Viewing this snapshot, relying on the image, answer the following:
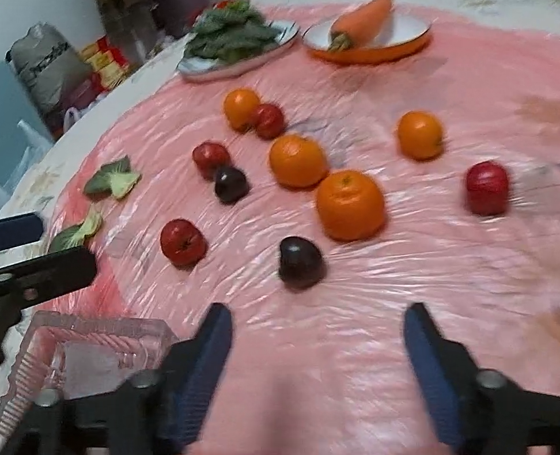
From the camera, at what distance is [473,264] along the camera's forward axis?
0.175 m

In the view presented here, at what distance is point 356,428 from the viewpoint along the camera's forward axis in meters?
0.138

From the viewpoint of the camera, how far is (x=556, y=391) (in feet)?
0.376

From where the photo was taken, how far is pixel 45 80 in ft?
3.758

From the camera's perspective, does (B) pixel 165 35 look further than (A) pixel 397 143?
Yes

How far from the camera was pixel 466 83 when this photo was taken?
0.292m

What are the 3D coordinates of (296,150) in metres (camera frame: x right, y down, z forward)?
(0.011, -0.056, 0.254)

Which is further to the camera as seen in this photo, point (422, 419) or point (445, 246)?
point (445, 246)

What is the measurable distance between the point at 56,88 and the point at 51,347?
55.39 inches

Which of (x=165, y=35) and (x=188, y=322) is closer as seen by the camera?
(x=188, y=322)

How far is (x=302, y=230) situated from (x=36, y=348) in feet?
0.762

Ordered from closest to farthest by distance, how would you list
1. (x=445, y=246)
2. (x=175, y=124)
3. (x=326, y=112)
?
(x=445, y=246)
(x=326, y=112)
(x=175, y=124)

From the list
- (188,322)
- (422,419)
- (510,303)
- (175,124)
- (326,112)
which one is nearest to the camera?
(422,419)

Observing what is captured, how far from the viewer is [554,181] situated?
194 millimetres

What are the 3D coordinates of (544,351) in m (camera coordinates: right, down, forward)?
(0.127, 0.063, 0.130)

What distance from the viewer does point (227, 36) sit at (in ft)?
1.327

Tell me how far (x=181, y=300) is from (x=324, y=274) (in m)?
0.096

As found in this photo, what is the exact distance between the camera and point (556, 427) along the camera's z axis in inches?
2.04

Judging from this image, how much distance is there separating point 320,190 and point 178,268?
113 millimetres

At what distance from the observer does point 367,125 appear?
11.25 inches

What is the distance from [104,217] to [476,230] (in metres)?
0.307

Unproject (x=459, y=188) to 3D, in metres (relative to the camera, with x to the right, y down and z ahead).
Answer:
(0.120, -0.026, 0.216)

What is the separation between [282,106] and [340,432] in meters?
0.296
